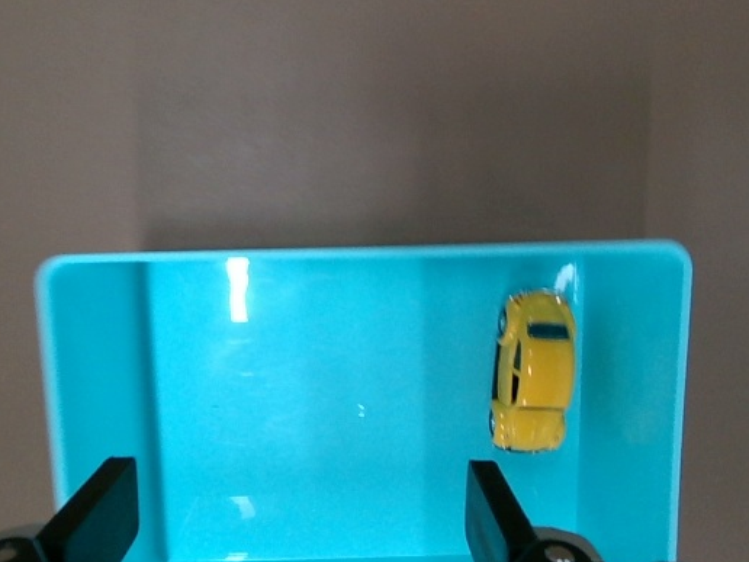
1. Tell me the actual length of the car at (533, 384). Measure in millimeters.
Roughly 94 mm at its longest.
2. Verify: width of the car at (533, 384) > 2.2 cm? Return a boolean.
True
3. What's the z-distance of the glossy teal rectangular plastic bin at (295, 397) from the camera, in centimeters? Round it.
I'd say 38 cm.
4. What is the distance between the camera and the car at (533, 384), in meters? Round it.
Close to 0.32 m.
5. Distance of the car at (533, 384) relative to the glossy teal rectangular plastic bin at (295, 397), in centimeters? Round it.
15 cm or so.
